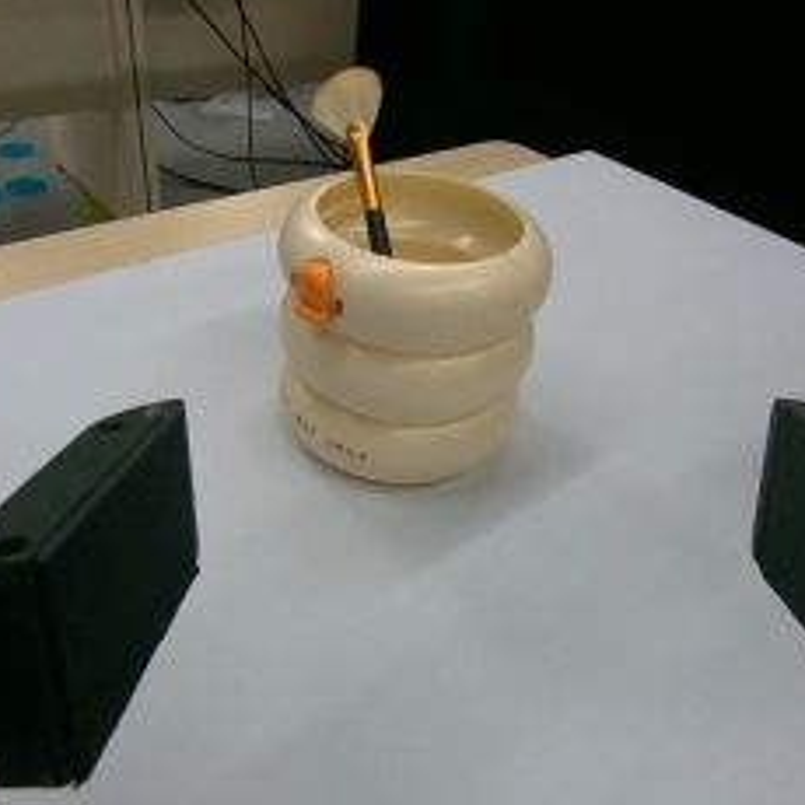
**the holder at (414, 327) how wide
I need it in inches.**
Approximately 3.7 inches.

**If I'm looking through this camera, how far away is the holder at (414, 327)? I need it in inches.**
Estimated at 10.0 inches.

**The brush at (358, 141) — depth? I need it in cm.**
It's 28.8 centimeters away.

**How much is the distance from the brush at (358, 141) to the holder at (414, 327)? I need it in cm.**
Best guess: 8.3 centimeters.

